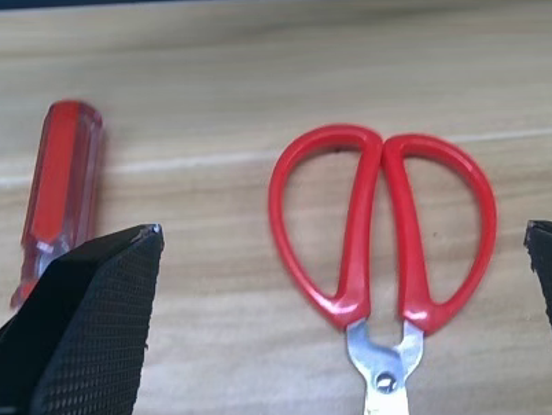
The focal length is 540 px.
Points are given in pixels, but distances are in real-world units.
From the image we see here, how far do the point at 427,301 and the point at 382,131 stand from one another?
0.265 feet

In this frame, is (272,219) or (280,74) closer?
(272,219)

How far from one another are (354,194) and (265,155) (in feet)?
0.139

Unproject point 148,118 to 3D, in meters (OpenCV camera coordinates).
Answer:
(-0.056, -0.039, 0.241)

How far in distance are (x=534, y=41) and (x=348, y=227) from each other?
14.8 cm

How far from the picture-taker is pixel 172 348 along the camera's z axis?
0.192 m

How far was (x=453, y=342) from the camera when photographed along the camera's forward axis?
193mm

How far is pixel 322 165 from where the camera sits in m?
0.230

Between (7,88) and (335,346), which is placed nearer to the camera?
(335,346)

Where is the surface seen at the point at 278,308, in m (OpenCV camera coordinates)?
(0.001, 0.037, 0.200)

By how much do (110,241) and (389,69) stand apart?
196 mm

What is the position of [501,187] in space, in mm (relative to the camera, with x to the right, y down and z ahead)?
(96, -8, 224)

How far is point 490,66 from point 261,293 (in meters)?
0.158

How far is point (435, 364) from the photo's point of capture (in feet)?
0.621

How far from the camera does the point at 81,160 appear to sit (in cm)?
21.3

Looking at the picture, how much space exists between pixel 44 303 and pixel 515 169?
0.680 ft

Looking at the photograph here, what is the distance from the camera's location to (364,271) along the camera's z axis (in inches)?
7.89

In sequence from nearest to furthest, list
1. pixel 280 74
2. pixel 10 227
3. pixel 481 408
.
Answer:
pixel 481 408
pixel 10 227
pixel 280 74

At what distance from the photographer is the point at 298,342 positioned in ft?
0.635

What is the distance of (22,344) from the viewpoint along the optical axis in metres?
0.066

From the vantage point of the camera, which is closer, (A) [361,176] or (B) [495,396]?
(B) [495,396]

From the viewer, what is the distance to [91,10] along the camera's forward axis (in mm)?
273

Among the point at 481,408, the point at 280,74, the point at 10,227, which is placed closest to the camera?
the point at 481,408
